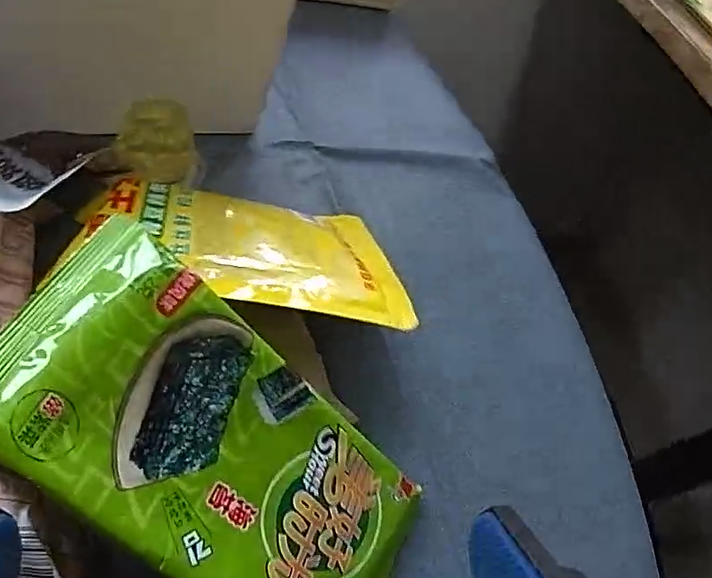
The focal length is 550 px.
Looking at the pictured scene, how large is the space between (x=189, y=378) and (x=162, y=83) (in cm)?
14.6

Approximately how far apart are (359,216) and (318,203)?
0.021 m

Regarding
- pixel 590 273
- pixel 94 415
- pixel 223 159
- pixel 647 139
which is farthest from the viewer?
pixel 590 273

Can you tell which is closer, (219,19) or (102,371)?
(102,371)

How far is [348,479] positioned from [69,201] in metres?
0.156

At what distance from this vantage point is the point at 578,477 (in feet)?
0.775

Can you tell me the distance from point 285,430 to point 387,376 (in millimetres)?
78

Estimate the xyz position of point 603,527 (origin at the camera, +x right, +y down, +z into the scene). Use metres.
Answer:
(0.126, 0.109, 0.229)

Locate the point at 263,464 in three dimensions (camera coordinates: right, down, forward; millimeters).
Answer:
(-25, 49, 145)

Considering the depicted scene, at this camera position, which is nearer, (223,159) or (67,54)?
(67,54)

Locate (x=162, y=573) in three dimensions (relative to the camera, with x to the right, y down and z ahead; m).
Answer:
(-0.047, 0.072, 0.119)

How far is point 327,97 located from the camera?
0.305 meters

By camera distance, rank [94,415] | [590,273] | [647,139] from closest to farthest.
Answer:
1. [94,415]
2. [647,139]
3. [590,273]

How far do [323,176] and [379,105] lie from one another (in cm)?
8.2

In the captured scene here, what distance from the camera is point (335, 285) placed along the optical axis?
0.603ft

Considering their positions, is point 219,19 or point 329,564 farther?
point 219,19

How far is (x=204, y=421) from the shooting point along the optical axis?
0.138m

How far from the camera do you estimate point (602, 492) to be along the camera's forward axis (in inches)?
9.40

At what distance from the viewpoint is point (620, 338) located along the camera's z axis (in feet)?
3.905

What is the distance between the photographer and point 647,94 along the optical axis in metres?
0.805

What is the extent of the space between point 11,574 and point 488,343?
0.217 meters

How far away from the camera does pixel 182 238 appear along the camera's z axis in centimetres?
17.7

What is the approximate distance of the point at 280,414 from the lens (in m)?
0.152
